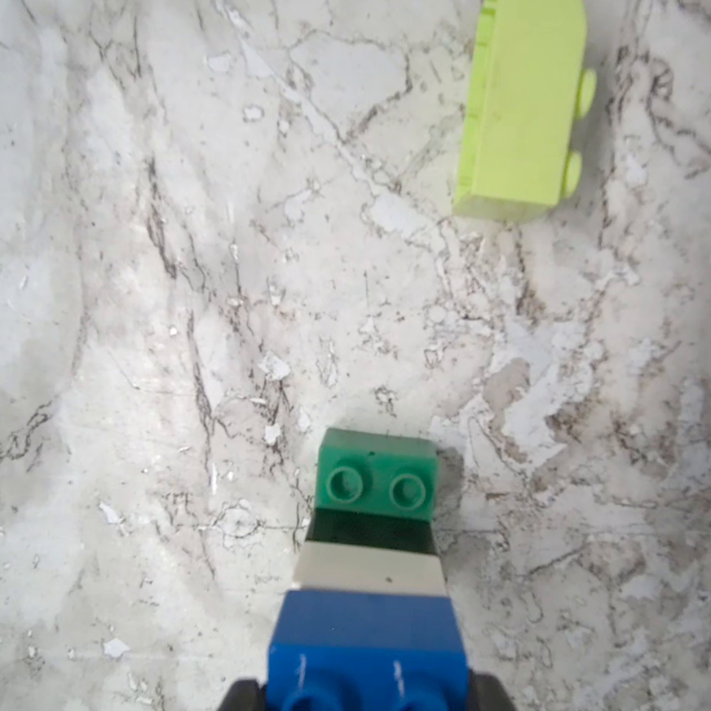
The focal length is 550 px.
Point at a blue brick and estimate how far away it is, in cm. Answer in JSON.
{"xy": [370, 673], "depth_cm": 7.7}
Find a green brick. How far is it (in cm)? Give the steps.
Location: (375, 472)
Opposite edges: (318, 467), (436, 481)
Apparent span = √((436 - 318)² + (481 - 467)²) = 119 px
Physical span ≈ 3.0 cm
Depth = focal length · physical span / apparent span = 550 · 3.0 / 119 = 13.9 cm
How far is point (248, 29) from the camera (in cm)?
14.5
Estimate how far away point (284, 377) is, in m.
0.160
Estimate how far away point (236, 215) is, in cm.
15.3
